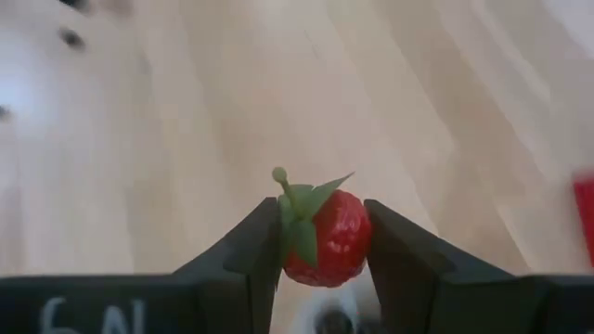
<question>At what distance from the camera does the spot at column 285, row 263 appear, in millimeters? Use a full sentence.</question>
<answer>The camera sees the spot at column 285, row 263 at a depth of 91 millimeters.</answer>
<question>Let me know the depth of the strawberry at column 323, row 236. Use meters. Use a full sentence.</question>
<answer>The strawberry at column 323, row 236 lies at roughly 0.086 meters from the camera.</answer>
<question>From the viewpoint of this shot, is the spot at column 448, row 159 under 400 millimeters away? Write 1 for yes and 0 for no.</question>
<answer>1</answer>
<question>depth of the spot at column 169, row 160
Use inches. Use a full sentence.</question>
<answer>The camera sees the spot at column 169, row 160 at a depth of 10.7 inches.</answer>
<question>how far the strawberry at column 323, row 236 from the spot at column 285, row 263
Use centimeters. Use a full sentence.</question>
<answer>The distance separating the strawberry at column 323, row 236 and the spot at column 285, row 263 is roughly 1.6 centimeters.</answer>
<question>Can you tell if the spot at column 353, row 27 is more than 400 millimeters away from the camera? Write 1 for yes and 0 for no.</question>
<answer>0</answer>
